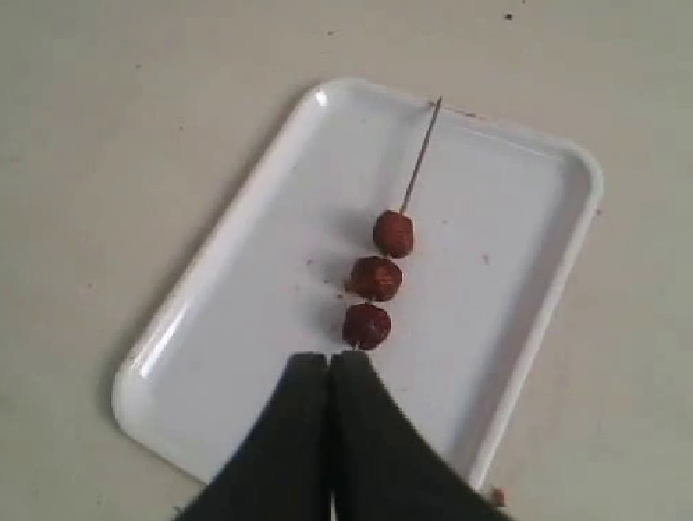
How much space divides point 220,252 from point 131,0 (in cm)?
26.0

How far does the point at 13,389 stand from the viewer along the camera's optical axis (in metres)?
0.392

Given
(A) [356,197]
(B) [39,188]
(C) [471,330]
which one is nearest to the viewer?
(C) [471,330]

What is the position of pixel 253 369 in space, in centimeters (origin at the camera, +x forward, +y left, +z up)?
(37.6, 5.0, -5.9)

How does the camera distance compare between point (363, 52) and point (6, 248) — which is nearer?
point (6, 248)

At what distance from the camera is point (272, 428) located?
0.092 m

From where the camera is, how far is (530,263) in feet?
1.264

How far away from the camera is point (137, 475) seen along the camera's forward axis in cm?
36.1

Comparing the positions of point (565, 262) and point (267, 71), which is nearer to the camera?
point (565, 262)

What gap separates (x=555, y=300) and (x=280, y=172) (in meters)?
0.181

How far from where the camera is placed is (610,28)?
459 mm

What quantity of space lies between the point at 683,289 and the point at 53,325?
352mm

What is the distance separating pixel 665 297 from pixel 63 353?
0.333 m

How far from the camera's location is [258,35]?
1.634 feet

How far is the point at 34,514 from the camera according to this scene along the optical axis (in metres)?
0.359

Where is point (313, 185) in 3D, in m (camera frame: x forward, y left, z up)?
(0.426, 0.020, 0.047)

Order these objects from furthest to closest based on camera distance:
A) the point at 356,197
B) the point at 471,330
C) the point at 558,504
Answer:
1. the point at 356,197
2. the point at 471,330
3. the point at 558,504

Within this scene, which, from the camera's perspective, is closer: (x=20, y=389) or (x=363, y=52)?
(x=20, y=389)

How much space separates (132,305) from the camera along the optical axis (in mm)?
406

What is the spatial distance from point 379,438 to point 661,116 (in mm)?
395

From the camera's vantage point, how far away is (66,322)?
407mm

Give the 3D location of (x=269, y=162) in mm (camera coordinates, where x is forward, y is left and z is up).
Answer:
(430, 49, 62)

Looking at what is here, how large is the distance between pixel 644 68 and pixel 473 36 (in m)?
0.111
